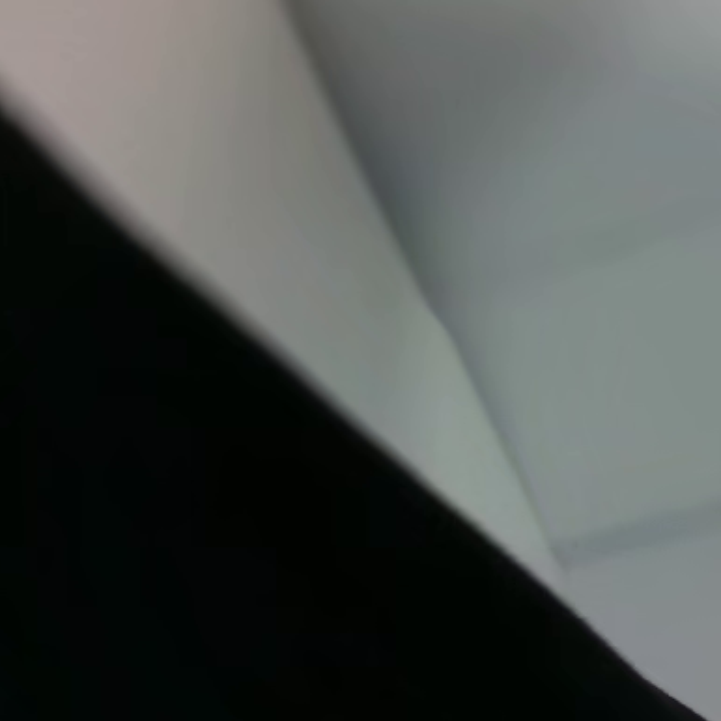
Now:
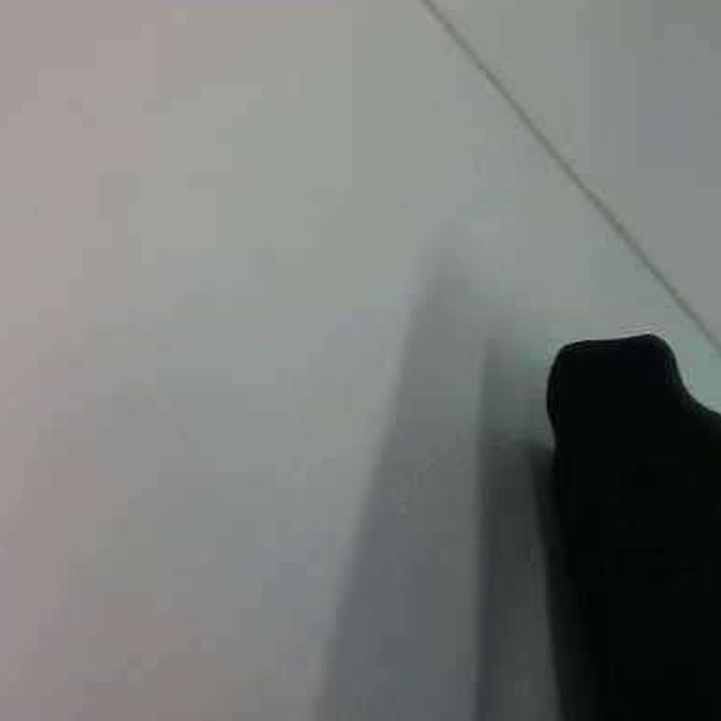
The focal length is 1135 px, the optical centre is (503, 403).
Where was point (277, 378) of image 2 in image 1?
out of view
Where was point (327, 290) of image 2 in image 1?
out of view
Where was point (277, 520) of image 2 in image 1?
out of view
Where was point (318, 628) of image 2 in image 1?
out of view
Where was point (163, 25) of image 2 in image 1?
out of view
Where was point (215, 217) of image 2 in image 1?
out of view
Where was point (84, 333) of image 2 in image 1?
out of view
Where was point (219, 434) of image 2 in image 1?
out of view
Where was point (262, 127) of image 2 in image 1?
out of view
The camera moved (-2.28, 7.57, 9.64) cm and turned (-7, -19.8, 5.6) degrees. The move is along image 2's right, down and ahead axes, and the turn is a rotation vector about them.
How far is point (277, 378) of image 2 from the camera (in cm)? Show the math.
Match in image 1: out of view, so can't triangulate
Depth by eye ≈ 19.3 cm
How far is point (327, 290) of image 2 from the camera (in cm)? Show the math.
Match in image 1: out of view, so can't triangulate
Depth by eye ≈ 21.2 cm
